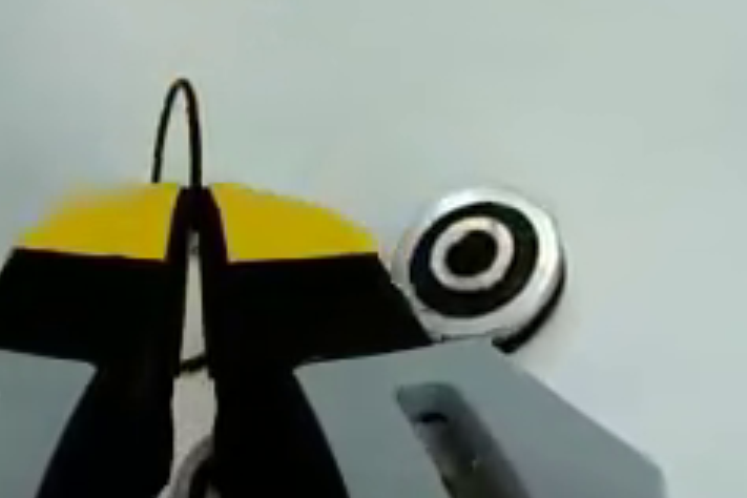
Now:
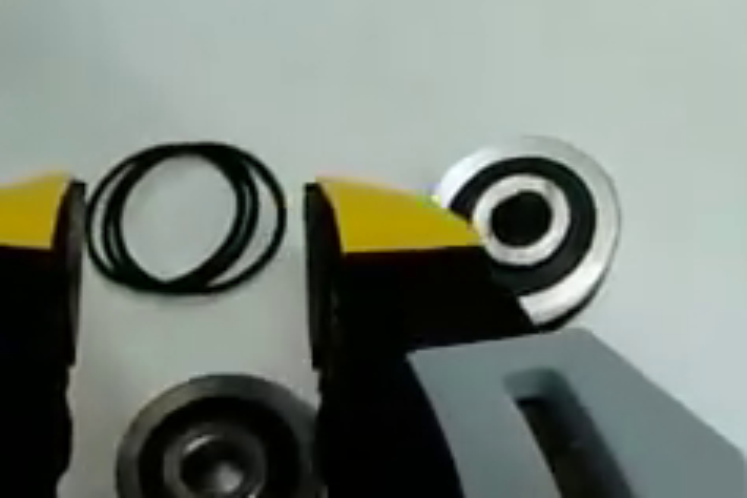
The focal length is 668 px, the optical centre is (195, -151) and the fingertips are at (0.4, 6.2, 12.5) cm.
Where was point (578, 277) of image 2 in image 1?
[522, 301]
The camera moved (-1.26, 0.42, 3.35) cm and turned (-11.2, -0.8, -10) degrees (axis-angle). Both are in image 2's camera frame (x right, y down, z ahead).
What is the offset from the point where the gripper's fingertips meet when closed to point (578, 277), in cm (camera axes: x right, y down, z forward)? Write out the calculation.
Match in image 1: (522, 301)
Lens distortion: too large to triangulate
Depth ≈ 8.9 cm
Right of the camera ≈ 7.1 cm
Down from the camera ≈ 7.9 cm
From the fingertips = (right, down, depth) − fingertips = (7.1, 7.9, 8.9) − (0.4, 6.2, 12.5) = (6.7, 1.7, -3.6) cm
Is that point where the fingertips would close? no
